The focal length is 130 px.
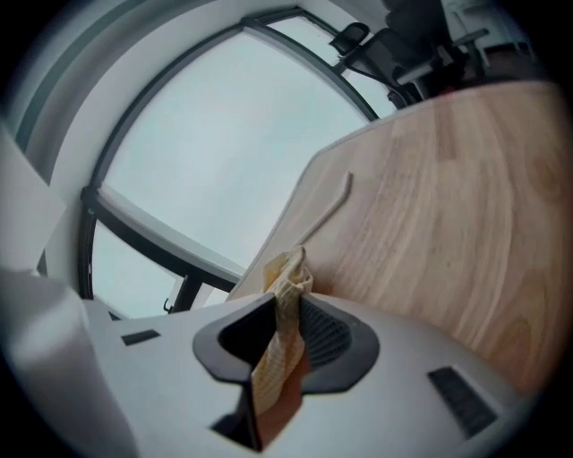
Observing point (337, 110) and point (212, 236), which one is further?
point (337, 110)

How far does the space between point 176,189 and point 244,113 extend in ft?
1.908

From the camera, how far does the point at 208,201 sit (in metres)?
0.667

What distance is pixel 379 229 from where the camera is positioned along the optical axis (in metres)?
0.129

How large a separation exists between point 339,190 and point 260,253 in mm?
288

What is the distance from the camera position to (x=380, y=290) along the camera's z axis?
0.098 meters

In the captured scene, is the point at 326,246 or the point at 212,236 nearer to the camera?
the point at 326,246

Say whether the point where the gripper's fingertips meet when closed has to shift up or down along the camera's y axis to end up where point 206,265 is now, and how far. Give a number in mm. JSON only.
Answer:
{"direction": "down", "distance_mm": 162}

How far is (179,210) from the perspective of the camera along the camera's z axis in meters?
0.621

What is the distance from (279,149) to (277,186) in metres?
0.226

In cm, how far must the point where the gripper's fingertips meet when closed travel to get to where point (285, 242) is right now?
19.6

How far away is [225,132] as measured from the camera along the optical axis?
2.054 ft

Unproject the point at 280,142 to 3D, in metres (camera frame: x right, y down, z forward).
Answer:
(-0.034, -0.505, 0.736)

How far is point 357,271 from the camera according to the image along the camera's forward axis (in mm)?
127

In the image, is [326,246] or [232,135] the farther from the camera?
[232,135]

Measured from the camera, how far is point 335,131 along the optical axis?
0.842 metres

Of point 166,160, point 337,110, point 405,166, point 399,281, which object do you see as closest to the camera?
point 399,281

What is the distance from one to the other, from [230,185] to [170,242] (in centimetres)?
46.1

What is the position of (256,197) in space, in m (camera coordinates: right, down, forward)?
(-0.170, -0.166, 0.748)

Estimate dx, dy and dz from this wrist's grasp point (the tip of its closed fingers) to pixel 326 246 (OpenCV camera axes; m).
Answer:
(0.064, -0.024, 0.081)

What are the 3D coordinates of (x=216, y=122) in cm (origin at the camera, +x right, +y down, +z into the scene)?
(-39.3, -58.1, 59.7)

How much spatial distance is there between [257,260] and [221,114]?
818 mm

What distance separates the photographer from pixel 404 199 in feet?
0.379

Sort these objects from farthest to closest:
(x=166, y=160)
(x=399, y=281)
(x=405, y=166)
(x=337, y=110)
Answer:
(x=337, y=110)
(x=166, y=160)
(x=405, y=166)
(x=399, y=281)

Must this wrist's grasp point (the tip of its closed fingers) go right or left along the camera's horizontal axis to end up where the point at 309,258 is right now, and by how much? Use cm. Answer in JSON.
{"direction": "right", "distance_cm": 4.3}

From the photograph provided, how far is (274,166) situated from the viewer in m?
0.750

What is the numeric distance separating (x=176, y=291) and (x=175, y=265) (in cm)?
28.2
